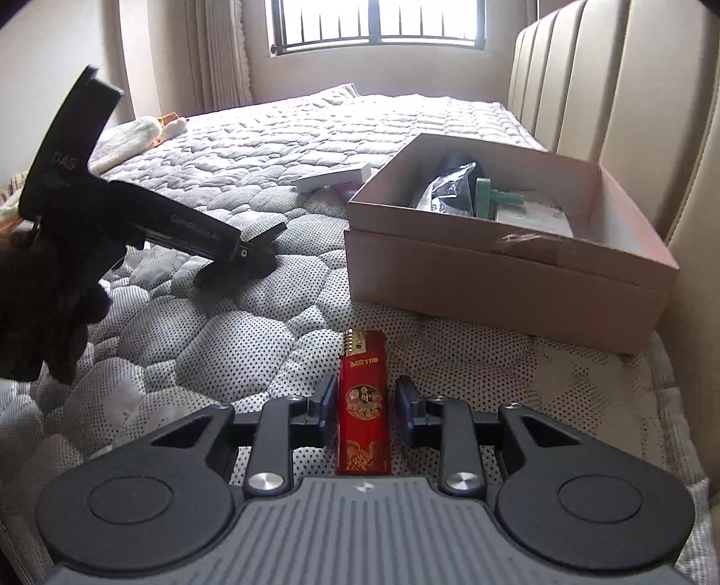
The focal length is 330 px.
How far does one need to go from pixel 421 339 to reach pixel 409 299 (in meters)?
0.026

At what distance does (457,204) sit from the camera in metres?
0.250

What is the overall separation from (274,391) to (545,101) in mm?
737

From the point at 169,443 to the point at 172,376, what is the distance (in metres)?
0.132

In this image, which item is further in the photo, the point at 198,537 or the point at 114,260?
the point at 114,260

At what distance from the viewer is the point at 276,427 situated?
7.8 cm

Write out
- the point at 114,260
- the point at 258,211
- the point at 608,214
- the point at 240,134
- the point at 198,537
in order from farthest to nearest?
the point at 240,134 → the point at 258,211 → the point at 608,214 → the point at 114,260 → the point at 198,537

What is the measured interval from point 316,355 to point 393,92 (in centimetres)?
218.1

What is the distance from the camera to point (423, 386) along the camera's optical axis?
0.174 metres

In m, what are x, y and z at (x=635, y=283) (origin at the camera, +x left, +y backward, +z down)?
(-0.151, -0.143, -0.011)

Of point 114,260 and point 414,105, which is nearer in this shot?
point 114,260

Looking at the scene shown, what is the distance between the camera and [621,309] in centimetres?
15.6

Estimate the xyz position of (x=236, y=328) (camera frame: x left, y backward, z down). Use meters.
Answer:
(0.084, -0.207, 0.017)

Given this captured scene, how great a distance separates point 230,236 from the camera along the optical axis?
191 millimetres

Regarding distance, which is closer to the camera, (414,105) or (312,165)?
(312,165)

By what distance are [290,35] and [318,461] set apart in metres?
2.565

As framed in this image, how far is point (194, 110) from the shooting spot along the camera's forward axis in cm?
202.7

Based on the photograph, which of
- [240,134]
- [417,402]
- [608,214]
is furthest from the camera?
[240,134]

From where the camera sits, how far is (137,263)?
29.4cm

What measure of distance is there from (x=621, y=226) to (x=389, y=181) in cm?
19.9

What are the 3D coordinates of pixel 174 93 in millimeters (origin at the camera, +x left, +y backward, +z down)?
(1378, -1781, -1506)

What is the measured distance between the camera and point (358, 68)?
1.805 m

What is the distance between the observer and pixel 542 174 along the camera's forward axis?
298mm
